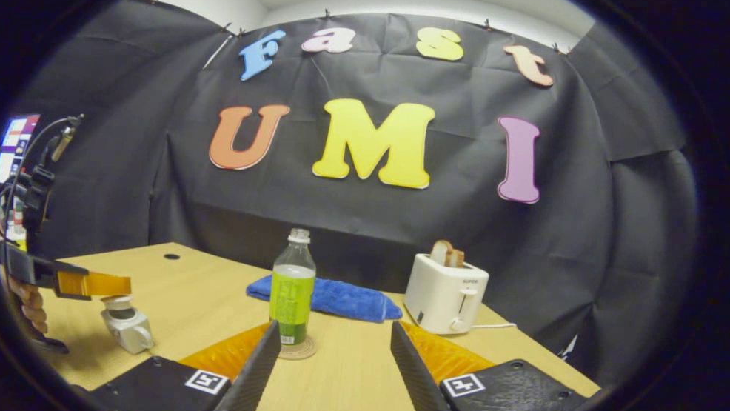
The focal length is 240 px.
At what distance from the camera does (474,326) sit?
1.413 ft

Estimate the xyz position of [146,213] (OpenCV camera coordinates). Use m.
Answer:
(-0.990, 0.019, 0.731)

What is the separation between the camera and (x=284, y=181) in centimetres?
71.6

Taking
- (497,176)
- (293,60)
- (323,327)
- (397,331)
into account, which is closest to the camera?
(397,331)

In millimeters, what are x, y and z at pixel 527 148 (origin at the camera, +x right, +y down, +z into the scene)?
(496, -203, 574)

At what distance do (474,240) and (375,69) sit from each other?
2.463ft

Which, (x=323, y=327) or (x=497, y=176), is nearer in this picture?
(x=323, y=327)

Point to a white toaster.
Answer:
(446, 295)

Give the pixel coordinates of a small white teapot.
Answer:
(129, 327)

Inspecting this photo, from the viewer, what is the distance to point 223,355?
7.8 centimetres

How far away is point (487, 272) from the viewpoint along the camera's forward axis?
1.979 ft

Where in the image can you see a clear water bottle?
[292,290]

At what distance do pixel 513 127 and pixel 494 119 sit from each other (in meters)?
0.070

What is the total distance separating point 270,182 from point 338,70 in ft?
1.819

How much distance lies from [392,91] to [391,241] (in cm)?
56.3

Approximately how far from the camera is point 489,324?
44.0 cm

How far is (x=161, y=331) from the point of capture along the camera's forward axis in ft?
0.678

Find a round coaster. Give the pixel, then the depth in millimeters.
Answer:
(297, 350), 279 millimeters

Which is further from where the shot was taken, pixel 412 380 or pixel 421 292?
pixel 421 292

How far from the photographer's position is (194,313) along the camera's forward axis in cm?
30.0

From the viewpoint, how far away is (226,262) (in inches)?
25.56

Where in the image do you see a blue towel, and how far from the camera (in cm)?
[325,296], 49.3 cm
